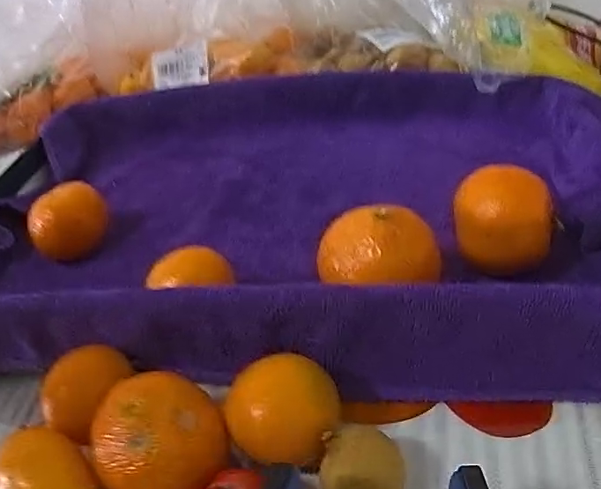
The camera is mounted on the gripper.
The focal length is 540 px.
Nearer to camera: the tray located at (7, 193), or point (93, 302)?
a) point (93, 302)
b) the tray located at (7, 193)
a
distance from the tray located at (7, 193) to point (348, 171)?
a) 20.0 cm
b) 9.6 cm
a
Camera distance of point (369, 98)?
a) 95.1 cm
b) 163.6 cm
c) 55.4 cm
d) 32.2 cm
d
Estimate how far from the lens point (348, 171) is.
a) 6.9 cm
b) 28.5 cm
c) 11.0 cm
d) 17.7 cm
b
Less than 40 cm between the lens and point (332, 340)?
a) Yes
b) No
a
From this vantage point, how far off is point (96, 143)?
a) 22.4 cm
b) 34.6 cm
b
